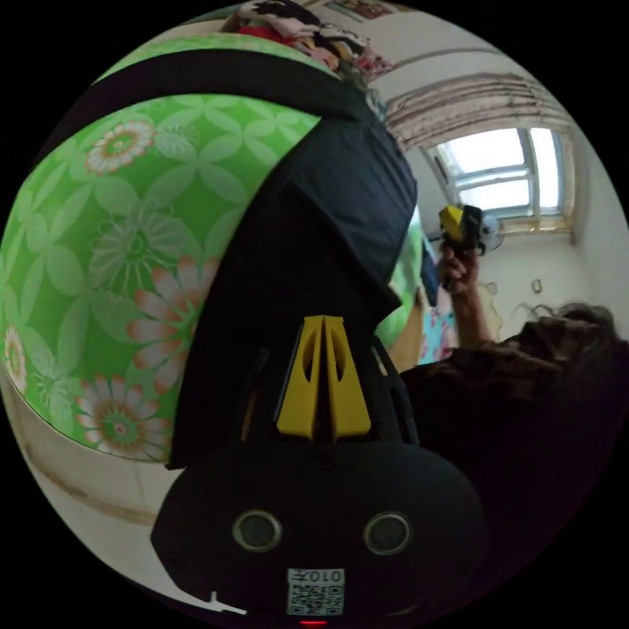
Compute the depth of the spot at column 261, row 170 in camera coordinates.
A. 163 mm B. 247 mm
A. 163 mm
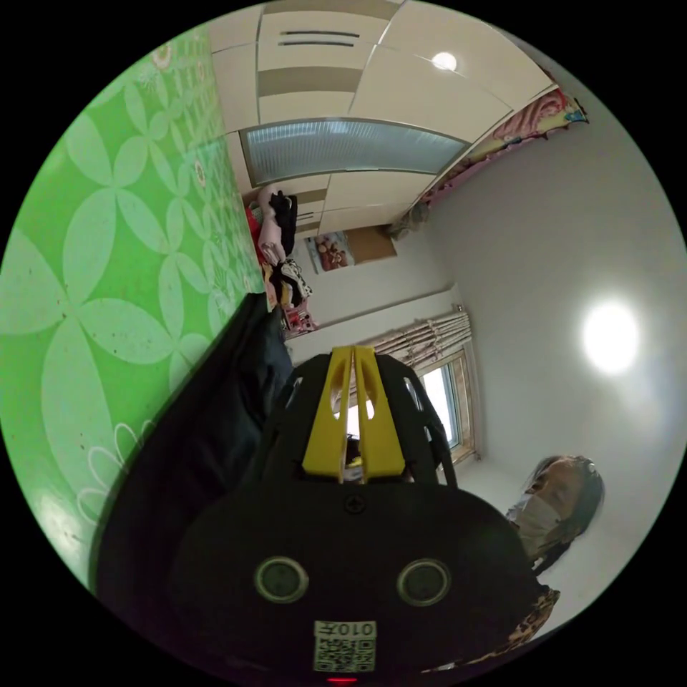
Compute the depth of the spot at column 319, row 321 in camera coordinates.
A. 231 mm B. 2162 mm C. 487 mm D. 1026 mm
B. 2162 mm
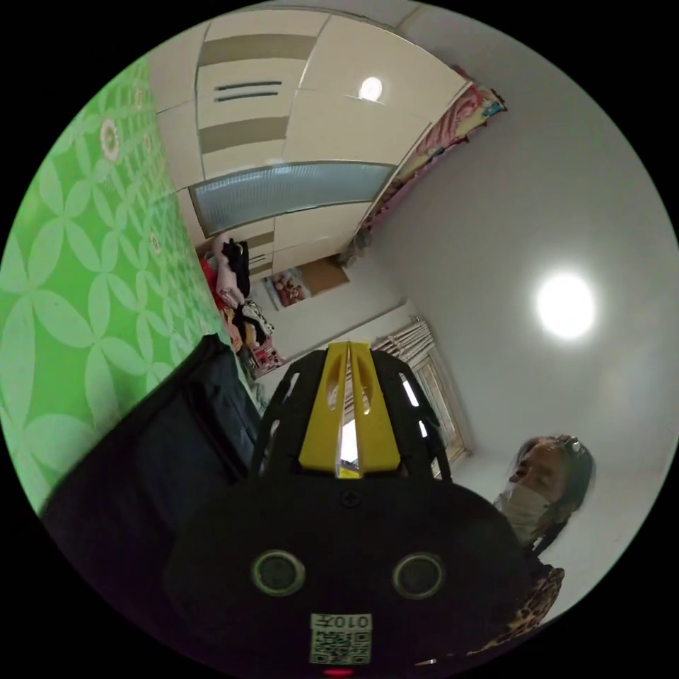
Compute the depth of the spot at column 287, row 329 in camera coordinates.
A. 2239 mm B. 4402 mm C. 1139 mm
A. 2239 mm
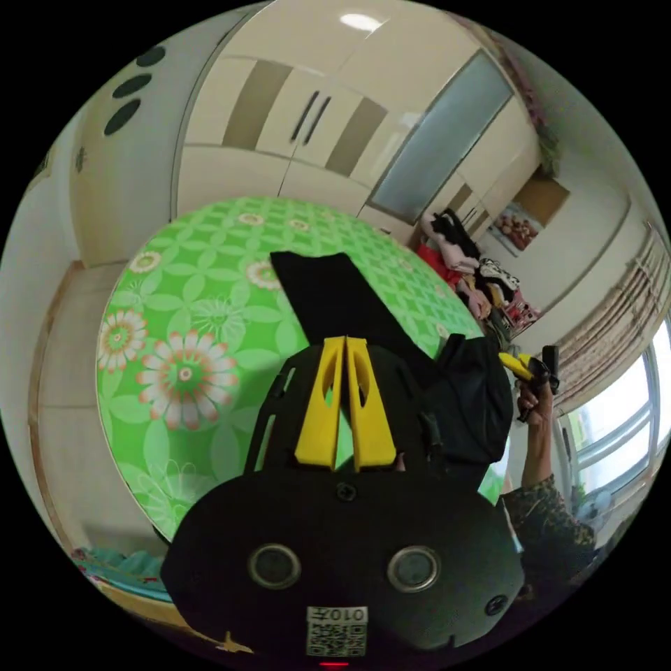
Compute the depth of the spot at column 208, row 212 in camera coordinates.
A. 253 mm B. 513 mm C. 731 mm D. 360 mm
D. 360 mm
